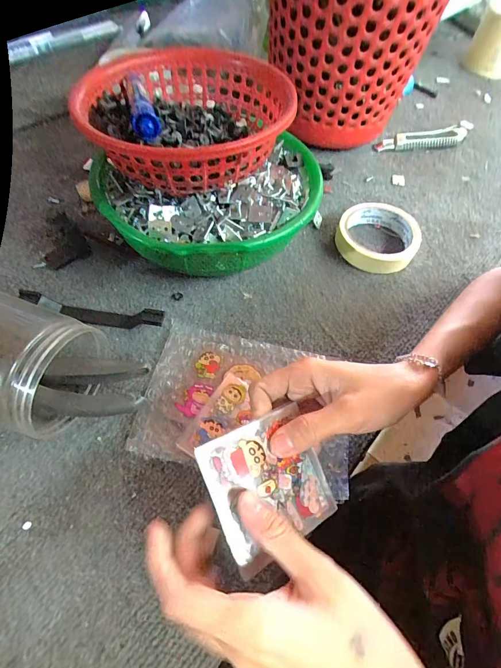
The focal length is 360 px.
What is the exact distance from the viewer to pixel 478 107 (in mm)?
613

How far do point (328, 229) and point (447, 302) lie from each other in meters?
0.16

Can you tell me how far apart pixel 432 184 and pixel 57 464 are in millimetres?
559

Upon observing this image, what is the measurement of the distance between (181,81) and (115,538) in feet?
1.45

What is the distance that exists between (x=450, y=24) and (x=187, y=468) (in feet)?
3.41

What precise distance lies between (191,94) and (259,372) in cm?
31.6

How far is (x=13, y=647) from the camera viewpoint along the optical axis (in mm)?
220

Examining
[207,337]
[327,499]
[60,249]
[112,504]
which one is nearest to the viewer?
[327,499]

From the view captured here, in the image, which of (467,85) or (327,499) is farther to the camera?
(467,85)

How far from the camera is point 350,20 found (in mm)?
393

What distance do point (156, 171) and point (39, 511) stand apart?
27.6 cm

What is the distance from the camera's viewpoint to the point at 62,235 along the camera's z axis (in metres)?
0.41

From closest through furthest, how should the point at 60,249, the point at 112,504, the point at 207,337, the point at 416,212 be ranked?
the point at 112,504, the point at 207,337, the point at 60,249, the point at 416,212

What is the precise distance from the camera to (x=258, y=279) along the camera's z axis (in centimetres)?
39.4

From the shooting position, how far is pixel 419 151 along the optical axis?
1.771 ft

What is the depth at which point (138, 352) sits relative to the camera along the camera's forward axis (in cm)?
33.7

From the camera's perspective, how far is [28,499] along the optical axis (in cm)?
26.4

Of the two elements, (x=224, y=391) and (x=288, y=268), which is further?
(x=288, y=268)

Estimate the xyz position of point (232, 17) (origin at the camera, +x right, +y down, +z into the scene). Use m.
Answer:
(-0.032, -0.558, 0.630)

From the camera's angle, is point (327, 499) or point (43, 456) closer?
point (327, 499)

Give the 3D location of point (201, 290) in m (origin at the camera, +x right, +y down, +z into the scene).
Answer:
(-0.052, -0.047, 0.381)

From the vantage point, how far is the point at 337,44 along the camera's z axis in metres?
0.42

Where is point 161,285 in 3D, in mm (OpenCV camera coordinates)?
(-95, -51, 381)
